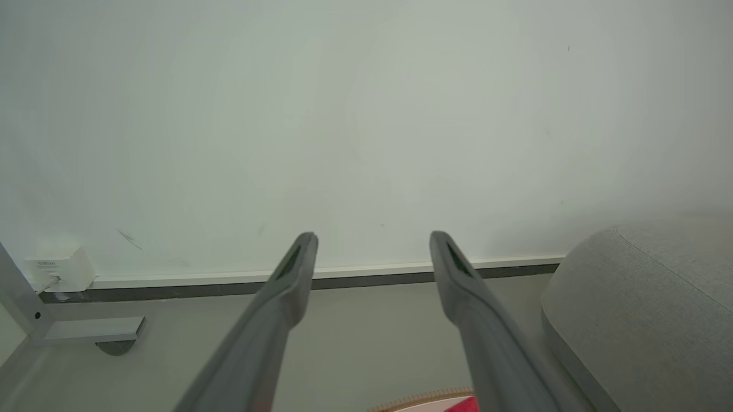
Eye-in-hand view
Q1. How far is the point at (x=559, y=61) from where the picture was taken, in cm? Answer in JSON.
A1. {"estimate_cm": 53.5}

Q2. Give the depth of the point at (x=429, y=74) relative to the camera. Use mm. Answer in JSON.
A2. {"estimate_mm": 511}

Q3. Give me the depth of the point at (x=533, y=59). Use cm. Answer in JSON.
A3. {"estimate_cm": 52.6}

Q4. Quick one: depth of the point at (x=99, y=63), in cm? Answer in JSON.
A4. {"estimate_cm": 41.4}

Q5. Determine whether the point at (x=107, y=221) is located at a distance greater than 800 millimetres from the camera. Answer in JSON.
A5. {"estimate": false}

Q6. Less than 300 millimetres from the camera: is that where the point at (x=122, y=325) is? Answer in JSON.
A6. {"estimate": false}

